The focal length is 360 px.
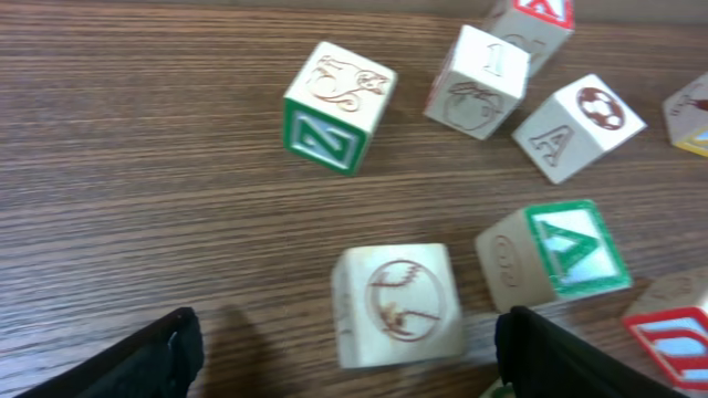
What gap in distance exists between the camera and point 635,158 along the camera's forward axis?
0.181 m

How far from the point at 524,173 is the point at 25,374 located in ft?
0.615

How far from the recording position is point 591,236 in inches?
4.52

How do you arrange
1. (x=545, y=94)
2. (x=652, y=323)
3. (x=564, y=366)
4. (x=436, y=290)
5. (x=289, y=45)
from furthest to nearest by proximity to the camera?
(x=545, y=94), (x=289, y=45), (x=652, y=323), (x=436, y=290), (x=564, y=366)

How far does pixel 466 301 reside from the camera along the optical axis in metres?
0.129

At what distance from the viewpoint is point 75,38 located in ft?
0.477

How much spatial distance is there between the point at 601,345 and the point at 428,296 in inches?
3.33

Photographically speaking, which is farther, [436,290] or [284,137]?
[284,137]

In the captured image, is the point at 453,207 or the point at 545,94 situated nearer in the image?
the point at 453,207

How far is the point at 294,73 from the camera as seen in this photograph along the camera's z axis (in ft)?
0.524

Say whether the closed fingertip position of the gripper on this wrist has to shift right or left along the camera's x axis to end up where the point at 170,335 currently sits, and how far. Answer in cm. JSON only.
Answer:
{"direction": "left", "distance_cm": 4.1}

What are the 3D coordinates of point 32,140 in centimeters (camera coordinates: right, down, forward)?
(-11.2, -2.1, 12.4)

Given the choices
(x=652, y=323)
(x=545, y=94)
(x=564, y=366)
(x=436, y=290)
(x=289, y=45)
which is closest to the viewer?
(x=564, y=366)

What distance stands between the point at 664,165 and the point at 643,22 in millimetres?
123

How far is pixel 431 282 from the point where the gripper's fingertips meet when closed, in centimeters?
2.5

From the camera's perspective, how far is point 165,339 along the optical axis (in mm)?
79

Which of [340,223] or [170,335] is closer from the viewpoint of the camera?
[170,335]

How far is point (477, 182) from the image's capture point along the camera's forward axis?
154mm

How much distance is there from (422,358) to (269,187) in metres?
0.079

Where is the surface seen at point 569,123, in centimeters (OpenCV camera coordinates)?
(8.5, -3.0, 14.1)

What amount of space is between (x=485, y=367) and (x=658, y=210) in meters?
0.122

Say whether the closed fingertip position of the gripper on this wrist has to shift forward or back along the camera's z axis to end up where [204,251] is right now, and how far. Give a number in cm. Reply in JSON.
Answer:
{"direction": "forward", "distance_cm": 2.4}

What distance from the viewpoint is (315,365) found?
0.111 metres

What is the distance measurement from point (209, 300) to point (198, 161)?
0.168 ft

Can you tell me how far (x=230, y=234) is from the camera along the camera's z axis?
123mm

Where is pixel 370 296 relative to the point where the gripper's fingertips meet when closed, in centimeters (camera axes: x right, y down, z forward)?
(0.5, -0.8, 0.0)

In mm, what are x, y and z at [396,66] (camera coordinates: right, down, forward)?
(21, -65, 174)
